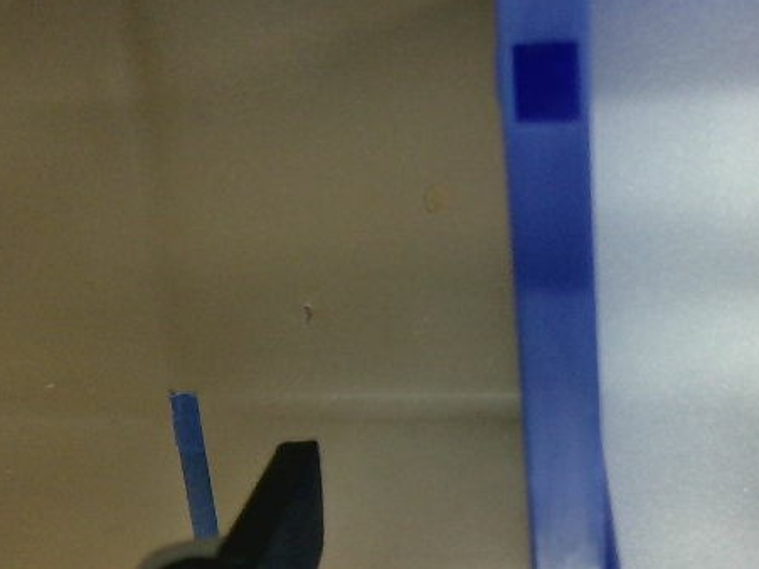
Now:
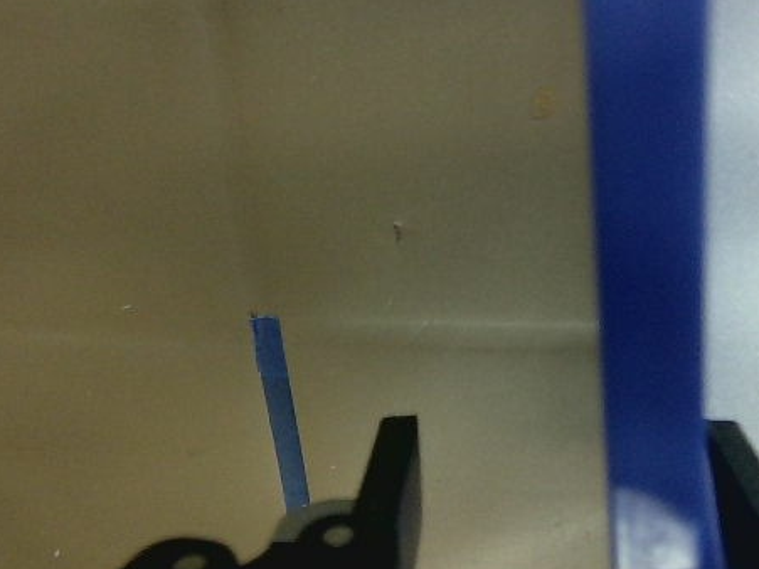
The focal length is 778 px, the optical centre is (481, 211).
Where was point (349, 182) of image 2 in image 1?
[265, 269]
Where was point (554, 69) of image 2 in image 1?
[445, 171]
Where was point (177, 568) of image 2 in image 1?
on the gripper
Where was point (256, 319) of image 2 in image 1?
[175, 396]
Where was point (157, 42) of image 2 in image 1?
[91, 144]
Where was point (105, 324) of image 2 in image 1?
[29, 403]
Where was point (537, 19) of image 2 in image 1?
[430, 129]
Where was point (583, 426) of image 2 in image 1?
[479, 490]
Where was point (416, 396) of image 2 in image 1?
[326, 465]
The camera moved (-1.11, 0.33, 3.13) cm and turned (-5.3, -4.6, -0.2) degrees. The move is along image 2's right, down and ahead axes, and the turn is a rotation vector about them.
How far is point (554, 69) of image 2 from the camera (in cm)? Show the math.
Match in image 1: (445, 171)
Lens distortion: small
Corrected for the turn = (445, 171) rotated by (5.3, 4.6, 0.2) degrees = (508, 98)
Shift in x = 508 − 554 = -46 px
Pixels from centre = 508 − 481 = 27 px
Depth = (focal length × move right − pixels from centre × move ahead) ÷ shift = (778 × (-1.11) − 27 × 3.13) ÷ (-46) = (-863.58 − 84.51) ÷ (-46) = -948.09 ÷ (-46) = 20.6 cm
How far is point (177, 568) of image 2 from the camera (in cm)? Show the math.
Match in image 1: it moves with the camera, so can't triangulate
Depth by eye ≈ 10.3 cm
